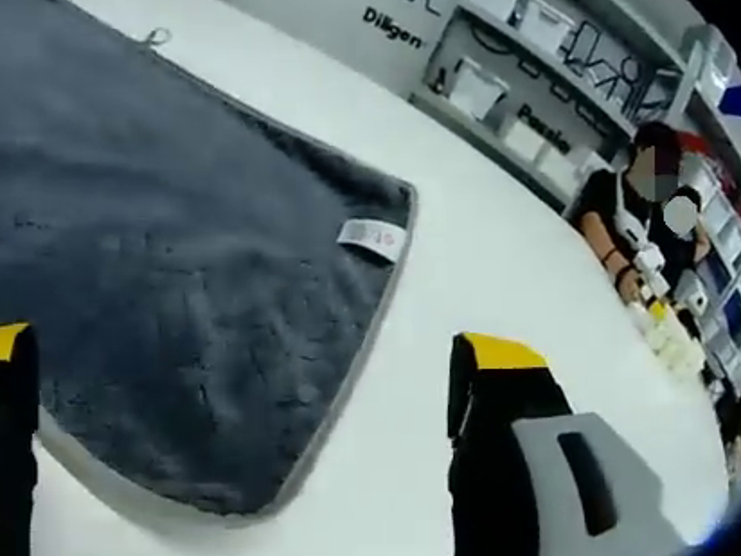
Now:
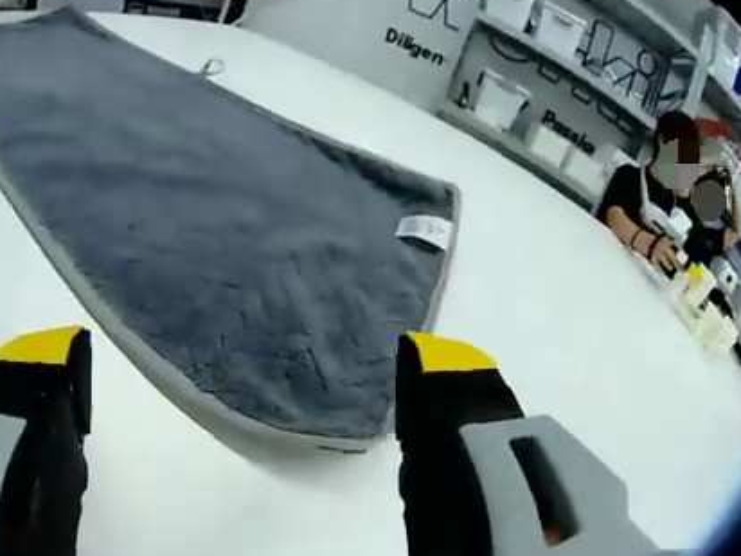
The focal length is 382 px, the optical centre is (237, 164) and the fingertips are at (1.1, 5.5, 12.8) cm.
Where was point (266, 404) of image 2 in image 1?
[135, 455]
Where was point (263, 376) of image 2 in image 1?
[138, 420]
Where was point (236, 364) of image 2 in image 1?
[108, 402]
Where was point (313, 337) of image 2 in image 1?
[209, 371]
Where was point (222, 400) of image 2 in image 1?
[84, 445]
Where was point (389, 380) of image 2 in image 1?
[296, 428]
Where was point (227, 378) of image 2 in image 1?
[93, 420]
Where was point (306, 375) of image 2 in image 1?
[194, 419]
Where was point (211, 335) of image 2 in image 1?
[85, 364]
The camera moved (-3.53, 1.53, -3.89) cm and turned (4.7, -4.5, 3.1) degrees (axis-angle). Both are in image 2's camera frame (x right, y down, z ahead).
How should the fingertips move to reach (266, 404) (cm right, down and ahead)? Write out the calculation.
Match in image 1: (135, 455)
Lens distortion: too large to triangulate
Estimated depth ≈ 14.0 cm
Right of the camera ≈ 1.2 cm
Down from the camera ≈ 10.3 cm
From the fingertips = (right, down, depth) − fingertips = (1.2, 10.3, 14.0) − (1.1, 5.5, 12.8) = (0.1, 4.8, 1.2) cm
Between the fingers? no
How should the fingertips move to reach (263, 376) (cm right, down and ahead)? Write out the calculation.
Match in image 1: (138, 420)
Lens distortion: too large to triangulate
Estimated depth ≈ 15.3 cm
Right of the camera ≈ 1.2 cm
Down from the camera ≈ 9.6 cm
From the fingertips = (right, down, depth) − fingertips = (1.2, 9.6, 15.3) − (1.1, 5.5, 12.8) = (0.1, 4.1, 2.5) cm
Between the fingers? no
